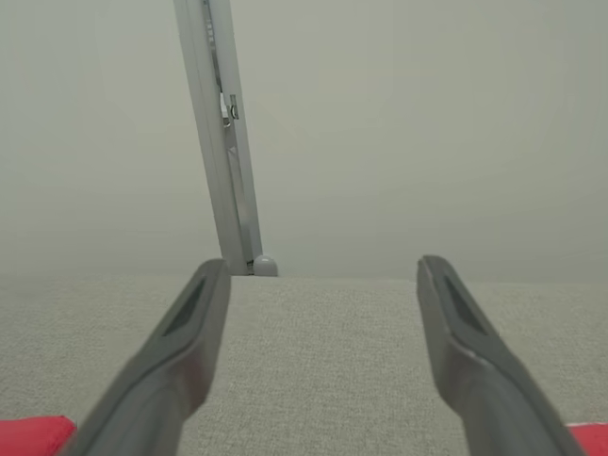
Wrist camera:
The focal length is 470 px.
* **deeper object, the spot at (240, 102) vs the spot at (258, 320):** spot at (240, 102)
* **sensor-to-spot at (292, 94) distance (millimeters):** 665
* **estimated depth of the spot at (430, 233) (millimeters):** 700
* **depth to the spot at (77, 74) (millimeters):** 713
